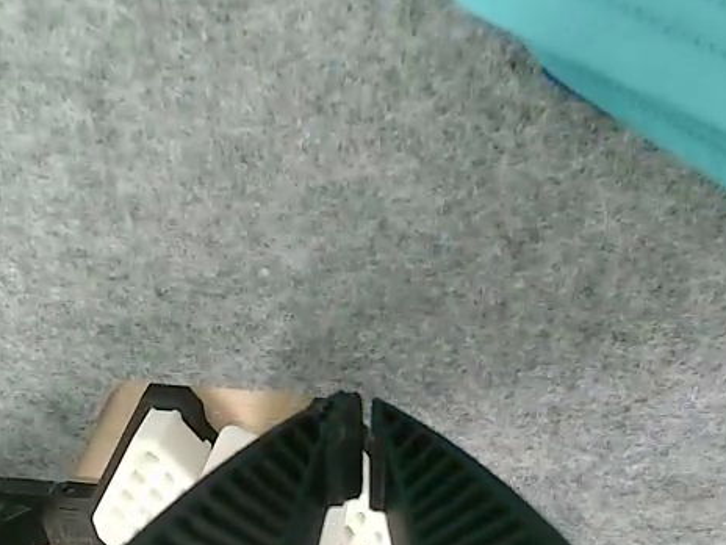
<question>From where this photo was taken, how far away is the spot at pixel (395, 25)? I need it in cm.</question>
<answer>16.1</answer>
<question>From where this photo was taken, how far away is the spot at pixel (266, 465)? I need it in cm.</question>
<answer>11.0</answer>
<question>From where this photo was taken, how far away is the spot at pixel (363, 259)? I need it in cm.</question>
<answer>19.3</answer>
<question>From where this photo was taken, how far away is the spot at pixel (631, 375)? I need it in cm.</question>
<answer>19.9</answer>
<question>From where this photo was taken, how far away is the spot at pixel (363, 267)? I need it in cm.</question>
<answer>19.5</answer>
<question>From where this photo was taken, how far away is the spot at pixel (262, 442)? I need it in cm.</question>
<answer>11.5</answer>
